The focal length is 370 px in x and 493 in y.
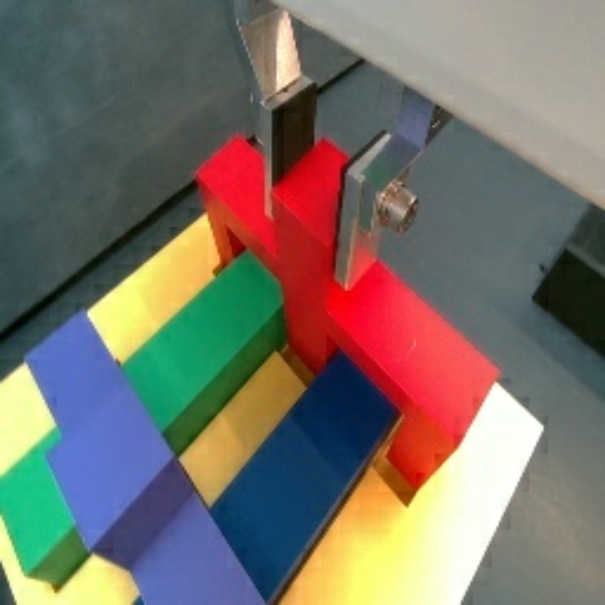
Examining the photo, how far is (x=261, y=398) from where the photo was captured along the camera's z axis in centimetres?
20.7

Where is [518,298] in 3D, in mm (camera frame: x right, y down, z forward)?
(186, -4, 306)

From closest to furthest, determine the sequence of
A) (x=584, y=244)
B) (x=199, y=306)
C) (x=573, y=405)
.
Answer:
1. (x=199, y=306)
2. (x=573, y=405)
3. (x=584, y=244)

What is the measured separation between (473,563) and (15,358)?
320 millimetres

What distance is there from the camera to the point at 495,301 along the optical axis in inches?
11.98

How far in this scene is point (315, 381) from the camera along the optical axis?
0.596ft

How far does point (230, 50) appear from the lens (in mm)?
361

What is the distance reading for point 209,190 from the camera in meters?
0.190

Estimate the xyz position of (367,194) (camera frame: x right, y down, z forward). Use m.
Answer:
(0.021, -0.024, 0.107)

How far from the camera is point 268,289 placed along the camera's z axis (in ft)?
0.679

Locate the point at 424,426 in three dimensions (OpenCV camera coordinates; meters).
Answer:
(0.051, 0.036, 0.145)

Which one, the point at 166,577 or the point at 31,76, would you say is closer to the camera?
the point at 166,577

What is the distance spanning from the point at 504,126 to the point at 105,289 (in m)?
0.312

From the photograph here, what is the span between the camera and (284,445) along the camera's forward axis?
0.550 feet

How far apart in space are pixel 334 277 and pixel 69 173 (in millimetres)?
262

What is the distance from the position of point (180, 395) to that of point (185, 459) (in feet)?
0.100

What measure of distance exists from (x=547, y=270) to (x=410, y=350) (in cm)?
24.6

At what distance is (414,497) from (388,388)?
0.235 ft

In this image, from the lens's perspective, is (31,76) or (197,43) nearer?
(31,76)

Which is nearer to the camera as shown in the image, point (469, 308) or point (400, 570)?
point (400, 570)

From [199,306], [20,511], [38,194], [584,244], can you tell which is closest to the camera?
[20,511]

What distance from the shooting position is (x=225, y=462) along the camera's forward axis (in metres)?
0.192

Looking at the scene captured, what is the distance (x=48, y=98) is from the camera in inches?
11.23
